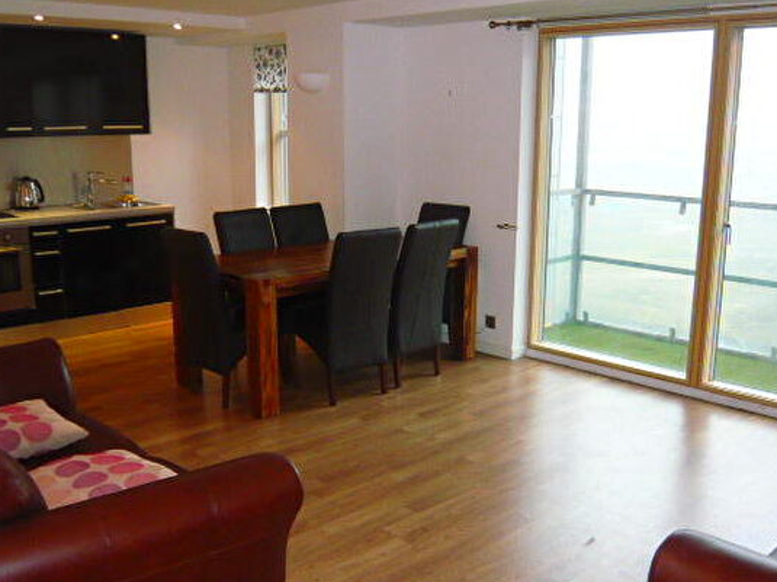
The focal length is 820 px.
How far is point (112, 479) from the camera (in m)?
2.56
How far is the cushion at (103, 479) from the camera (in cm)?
261.7
